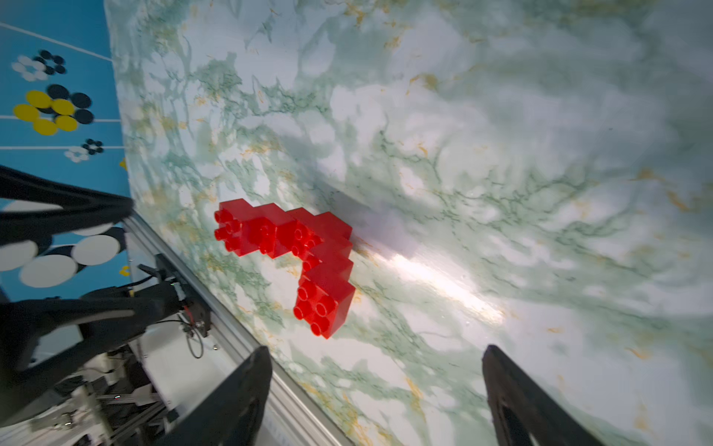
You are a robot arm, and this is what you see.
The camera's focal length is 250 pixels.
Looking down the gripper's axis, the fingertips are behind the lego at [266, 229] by 11.0 centimetres.
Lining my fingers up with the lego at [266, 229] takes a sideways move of 8.5 centimetres to the left.
